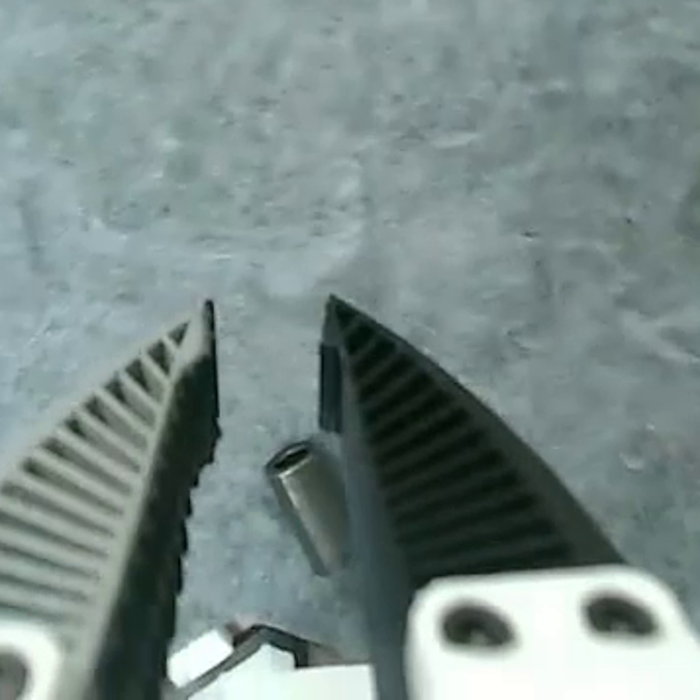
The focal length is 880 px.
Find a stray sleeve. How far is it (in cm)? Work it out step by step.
Position in the image: (310, 497)
Edges: (294, 441), (335, 574)
Apparent size = √((335 - 294)² + (574 - 441)²) = 139 px
Actual size ≈ 4.1 cm
Depth = focal length × actual size / apparent size = 880 × 4.1 / 139 = 26.0 cm
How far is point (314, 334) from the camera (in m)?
0.244
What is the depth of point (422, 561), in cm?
8.5
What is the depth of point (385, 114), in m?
0.236
